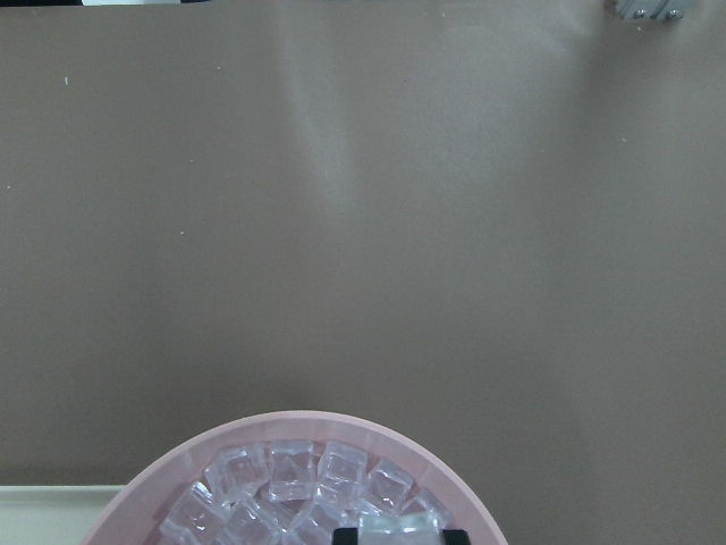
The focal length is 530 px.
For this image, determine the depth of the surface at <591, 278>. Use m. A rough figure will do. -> 0.39 meters
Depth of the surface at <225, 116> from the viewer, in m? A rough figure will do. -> 0.40 meters
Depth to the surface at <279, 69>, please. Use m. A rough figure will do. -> 0.42 meters
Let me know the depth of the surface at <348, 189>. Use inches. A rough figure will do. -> 15 inches
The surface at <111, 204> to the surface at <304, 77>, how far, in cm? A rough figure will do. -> 18 centimeters
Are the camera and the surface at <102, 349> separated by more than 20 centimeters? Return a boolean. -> True
